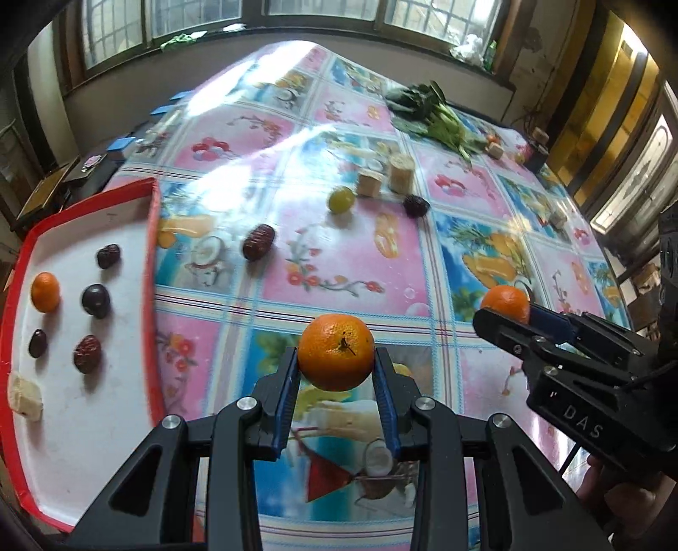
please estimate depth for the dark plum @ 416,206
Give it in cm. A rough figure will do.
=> roughly 23 cm
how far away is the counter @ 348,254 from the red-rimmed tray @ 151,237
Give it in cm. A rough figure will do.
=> roughly 16 cm
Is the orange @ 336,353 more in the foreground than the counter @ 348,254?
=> yes
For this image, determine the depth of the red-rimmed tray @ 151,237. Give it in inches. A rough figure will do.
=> roughly 6 in
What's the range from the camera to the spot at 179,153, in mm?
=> roughly 239 mm
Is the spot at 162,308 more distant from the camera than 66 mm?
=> yes
